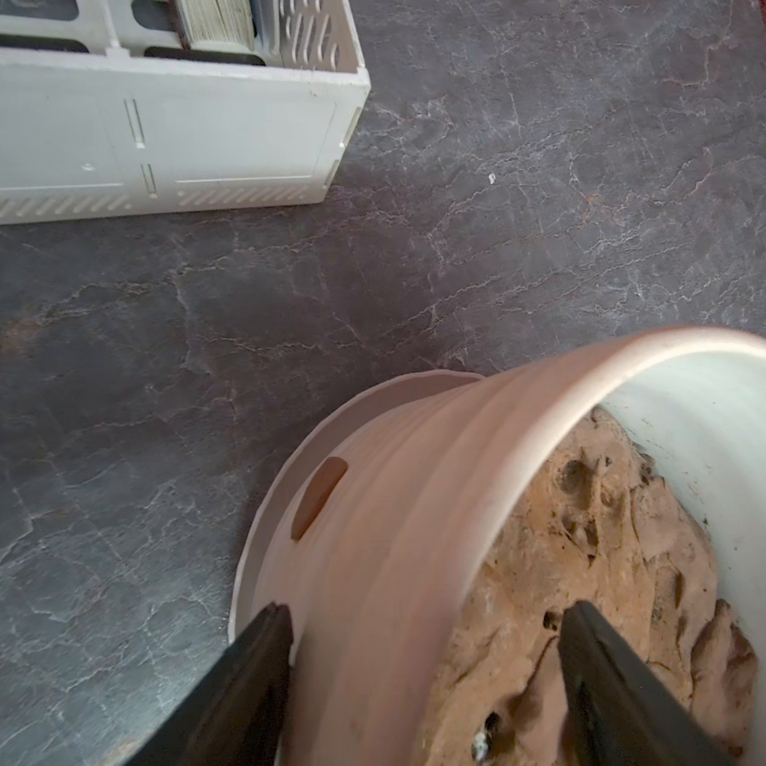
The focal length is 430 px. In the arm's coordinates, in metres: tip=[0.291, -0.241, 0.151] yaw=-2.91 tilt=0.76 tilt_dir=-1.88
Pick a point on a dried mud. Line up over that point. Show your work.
Dried mud: at (611, 549)
Where the gripper would land: (306, 530)
Error right in the picture ≈ 0.089 m
Error up in the picture ≈ 0.002 m
Picture right, in the arm's axes = (cos(yaw), sin(yaw)) = (cos(-2.91), sin(-2.91)) = (-0.973, -0.230)
Picture up, in the arm's axes = (-sin(yaw), cos(yaw)) = (0.230, -0.973)
Move = error right * picture right + error up * picture up = 0.089 * (-0.973, -0.230) + 0.002 * (0.230, -0.973) = (-0.086, -0.022) m
Target = tip + move = (0.291, -0.241) + (-0.086, -0.022) = (0.205, -0.263) m
Length of the move = sqrt((-0.086)^2 + (-0.022)^2) = 0.089 m
Lined up to begin with (within 0.02 m)? 0.089 >= 0.02, so no
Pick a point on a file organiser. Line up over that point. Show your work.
File organiser: at (17, 145)
Where the gripper would land: (306, 530)
Error right in the picture ≈ -0.111 m
Error up in the picture ≈ 0.131 m
Picture right, in the arm's axes = (cos(yaw), sin(yaw)) = (cos(-2.91), sin(-2.91)) = (-0.973, -0.230)
Picture up, in the arm's axes = (-sin(yaw), cos(yaw)) = (0.230, -0.973)
Move = error right * picture right + error up * picture up = -0.111 * (-0.973, -0.230) + 0.131 * (0.230, -0.973) = (0.138, -0.102) m
Target = tip + move = (0.291, -0.241) + (0.138, -0.102) = (0.429, -0.343) m
Length of the move = sqrt(0.138^2 + (-0.102)^2) = 0.172 m
Lined up to begin with (within 0.02 m)? 0.172 >= 0.02, so no
